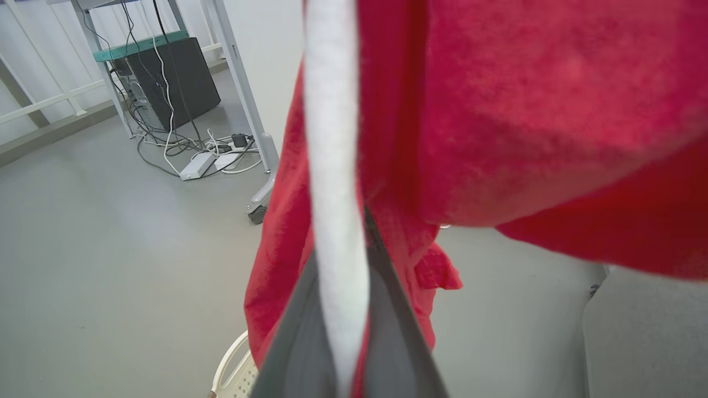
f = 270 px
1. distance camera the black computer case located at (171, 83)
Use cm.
160.7 cm or so.
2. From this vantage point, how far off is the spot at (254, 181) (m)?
The camera is 1.123 m from the spot at (254, 181).
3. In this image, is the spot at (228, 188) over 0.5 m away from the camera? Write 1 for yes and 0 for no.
1
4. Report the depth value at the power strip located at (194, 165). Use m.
Approximately 1.234 m.
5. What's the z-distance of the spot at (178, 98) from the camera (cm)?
167.0 cm, roughly.
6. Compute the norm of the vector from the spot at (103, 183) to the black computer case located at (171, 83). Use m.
Estimated: 0.715 m.
